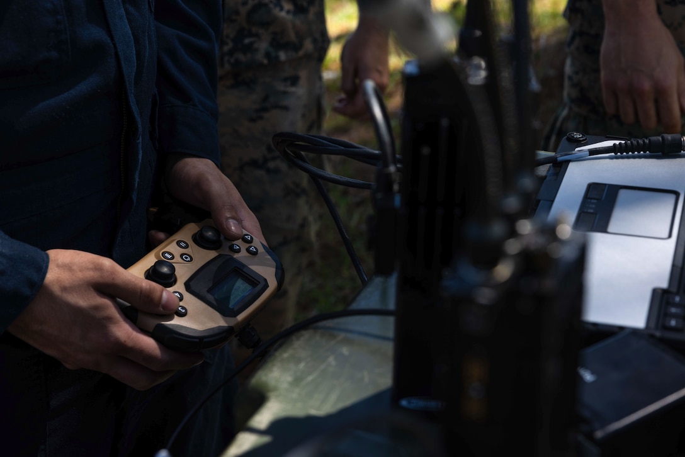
Q: width check, the tan game-style controller located at <207, 286> vs 7.5 centimeters: is it wider
Write 1 for yes and 0 for no.
A: 1
Q: How far apart, point to point, are the camouflage trousers located at <269, 171> and the tan game-style controller located at <207, 286> in centimetres?
A: 82.0 centimeters.
Q: how wide the controller screen is in centimetres?
A: 3.9 centimeters.
Q: How much distance lies between the black cable located at <317, 175> and the controller screen located at <232, 289>, point to point in centimetres?
A: 15.2 centimeters.
Q: camera to the controller screen distance pls
(Unit: centimetres)
A: 109.3 centimeters.
